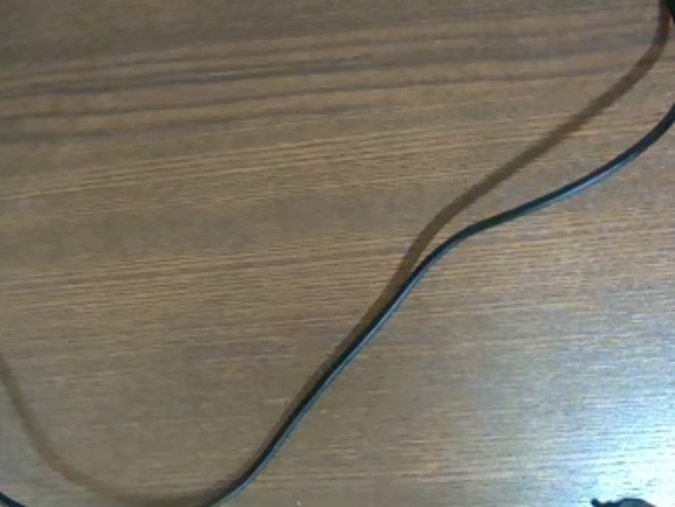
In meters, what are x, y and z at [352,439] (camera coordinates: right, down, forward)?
(0.006, 0.087, 0.313)

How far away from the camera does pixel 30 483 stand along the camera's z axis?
30.9 cm

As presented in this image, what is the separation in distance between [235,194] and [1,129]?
12.1cm

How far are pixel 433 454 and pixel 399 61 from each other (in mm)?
182

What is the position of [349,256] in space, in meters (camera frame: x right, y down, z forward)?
(0.005, 0.002, 0.316)

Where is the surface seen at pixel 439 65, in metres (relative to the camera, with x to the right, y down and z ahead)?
(0.045, -0.086, 0.321)

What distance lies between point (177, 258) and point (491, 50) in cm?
17.3

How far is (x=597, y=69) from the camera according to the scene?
12.68 inches

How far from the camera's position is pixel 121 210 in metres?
0.315

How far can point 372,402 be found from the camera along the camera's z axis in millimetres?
314

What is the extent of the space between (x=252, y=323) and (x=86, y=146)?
117 millimetres

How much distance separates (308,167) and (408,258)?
0.205 feet

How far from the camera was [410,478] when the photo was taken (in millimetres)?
312

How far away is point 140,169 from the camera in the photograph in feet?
1.036

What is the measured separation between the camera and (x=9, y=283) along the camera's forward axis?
0.312 m

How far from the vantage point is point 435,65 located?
32.1cm

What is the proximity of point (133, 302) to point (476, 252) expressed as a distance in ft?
0.530

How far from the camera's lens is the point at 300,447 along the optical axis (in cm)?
31.2
